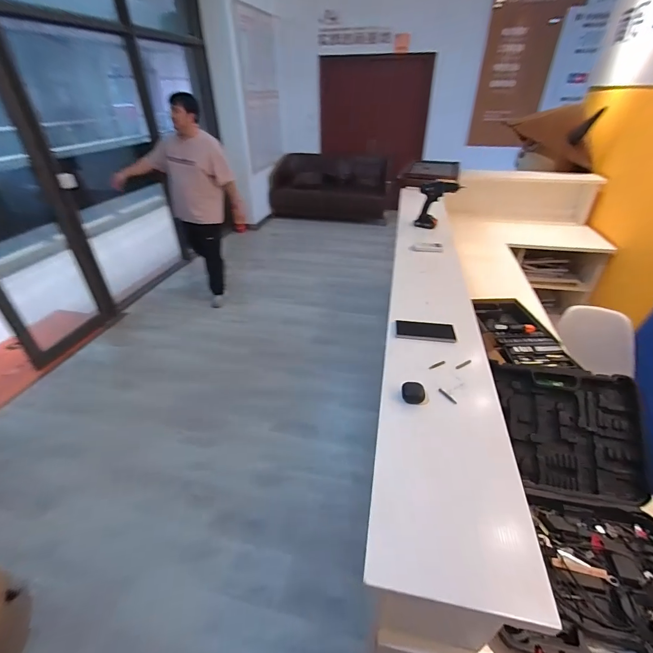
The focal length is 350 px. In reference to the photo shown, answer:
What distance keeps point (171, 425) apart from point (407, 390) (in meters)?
1.40

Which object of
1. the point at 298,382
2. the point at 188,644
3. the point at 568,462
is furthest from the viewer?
the point at 298,382

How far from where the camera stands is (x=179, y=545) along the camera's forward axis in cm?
149.8

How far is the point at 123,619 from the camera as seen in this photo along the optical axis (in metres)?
1.29

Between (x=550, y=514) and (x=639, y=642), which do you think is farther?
(x=550, y=514)

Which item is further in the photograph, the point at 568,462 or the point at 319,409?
the point at 319,409

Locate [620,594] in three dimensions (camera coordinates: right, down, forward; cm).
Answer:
(61.3, 56.0, 72.1)

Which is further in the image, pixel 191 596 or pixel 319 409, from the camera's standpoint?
pixel 319 409

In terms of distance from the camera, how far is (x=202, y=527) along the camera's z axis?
61.51 inches

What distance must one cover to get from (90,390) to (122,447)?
49.4cm

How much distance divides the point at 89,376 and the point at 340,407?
4.995 feet

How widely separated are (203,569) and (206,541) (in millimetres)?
105

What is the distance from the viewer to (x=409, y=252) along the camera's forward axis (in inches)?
54.28

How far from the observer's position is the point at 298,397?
205.1cm

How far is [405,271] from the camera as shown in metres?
1.28

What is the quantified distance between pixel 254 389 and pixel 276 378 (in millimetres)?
150

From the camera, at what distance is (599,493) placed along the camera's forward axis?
0.89 m

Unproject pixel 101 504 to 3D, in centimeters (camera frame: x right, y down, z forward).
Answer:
(-96.4, 76.2, 148.0)

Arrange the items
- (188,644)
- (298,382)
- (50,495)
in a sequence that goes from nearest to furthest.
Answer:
(188,644) → (50,495) → (298,382)

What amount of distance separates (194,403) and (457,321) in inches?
56.29

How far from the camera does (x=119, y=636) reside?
1.26 metres

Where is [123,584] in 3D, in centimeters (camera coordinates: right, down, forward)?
(-79.8, 101.1, 135.5)

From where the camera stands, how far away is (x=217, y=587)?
146.6 centimetres
